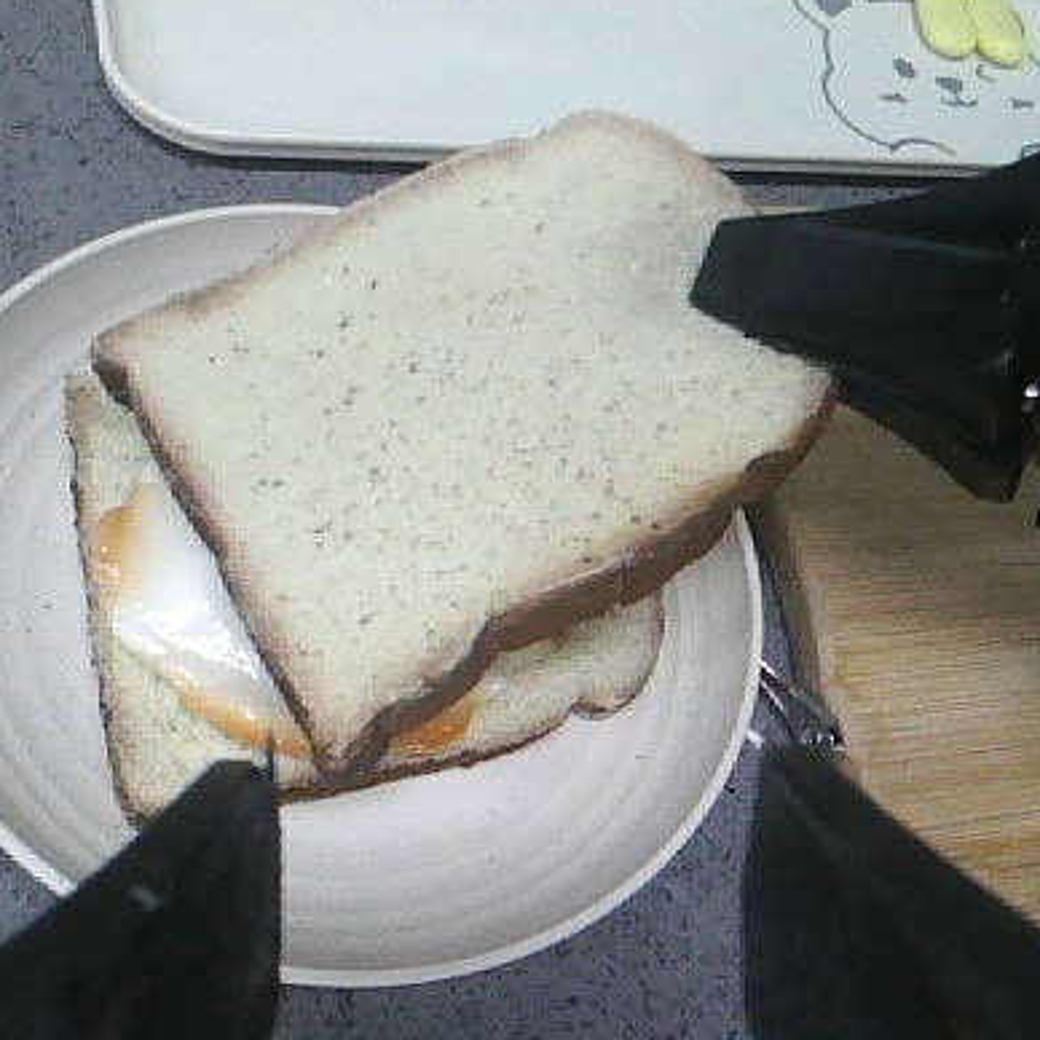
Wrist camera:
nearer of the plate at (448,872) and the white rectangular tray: The plate.
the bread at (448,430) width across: 11 centimetres.
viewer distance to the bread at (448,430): 26 centimetres.
